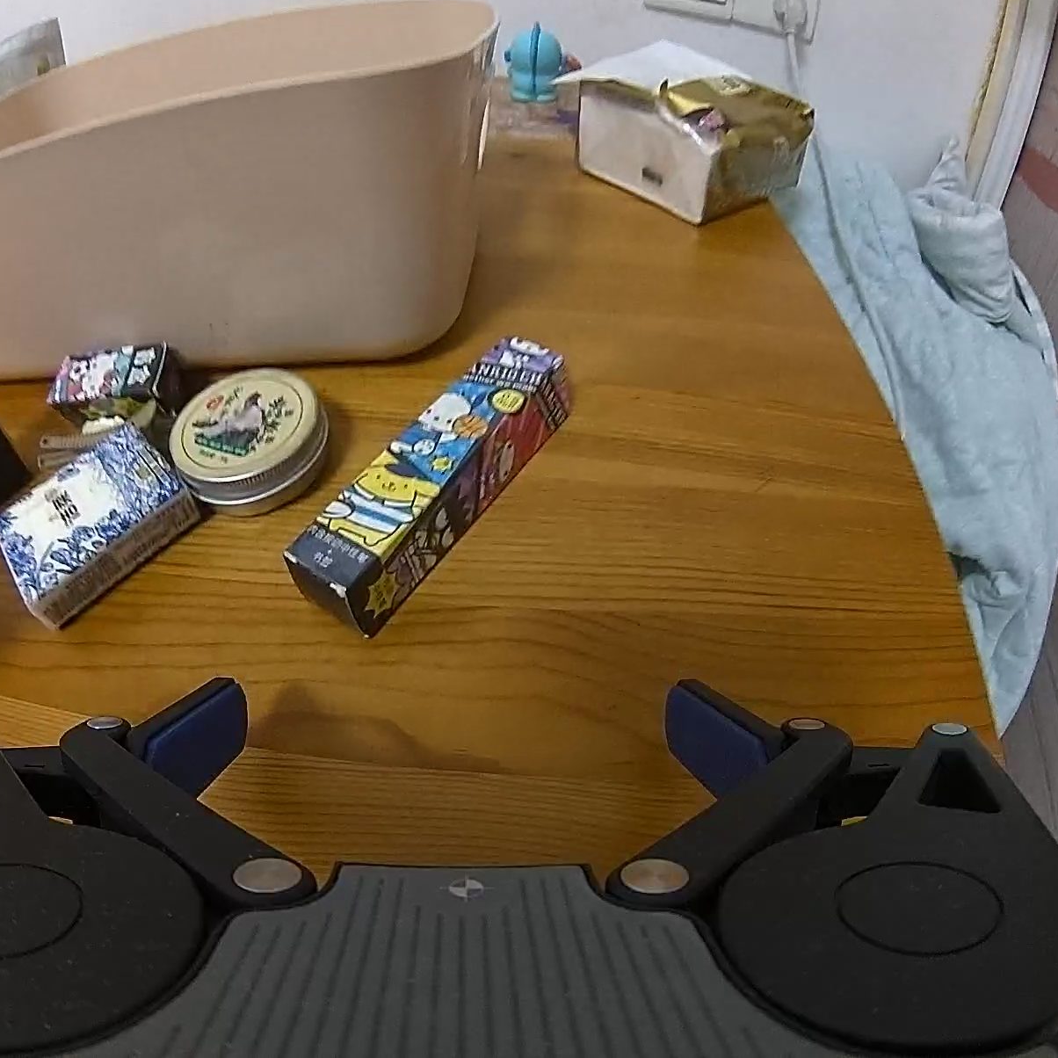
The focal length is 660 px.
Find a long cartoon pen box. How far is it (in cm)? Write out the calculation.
Location: (429, 484)
Edges: (394, 440), (478, 515)
Apparent size = √((478 − 394)² + (515 − 440)²) = 113 px
True size ≈ 3.4 cm
Depth = focal length × true size / apparent size = 660 × 3.4 / 113 = 19.9 cm
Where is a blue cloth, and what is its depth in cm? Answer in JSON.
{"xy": [932, 298], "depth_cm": 35.6}
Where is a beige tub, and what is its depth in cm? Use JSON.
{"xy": [249, 191], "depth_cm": 17.5}
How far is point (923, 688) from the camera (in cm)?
16.4
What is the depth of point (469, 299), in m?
0.278
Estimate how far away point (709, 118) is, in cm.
28.8
